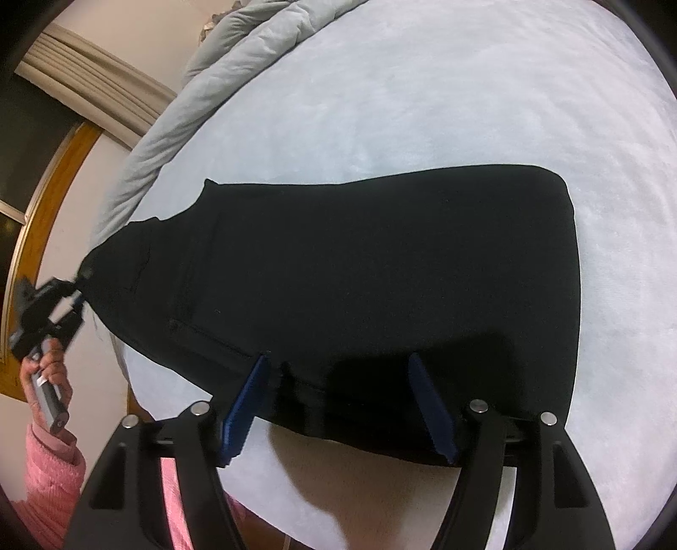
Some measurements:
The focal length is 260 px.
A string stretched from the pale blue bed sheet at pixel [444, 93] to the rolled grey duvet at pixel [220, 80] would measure 55.4 centimeters.
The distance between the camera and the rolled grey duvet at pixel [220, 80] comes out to 43.6 centimeters.
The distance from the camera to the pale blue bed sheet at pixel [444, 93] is 19.0 centimeters.
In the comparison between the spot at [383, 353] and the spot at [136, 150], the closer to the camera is the spot at [383, 353].
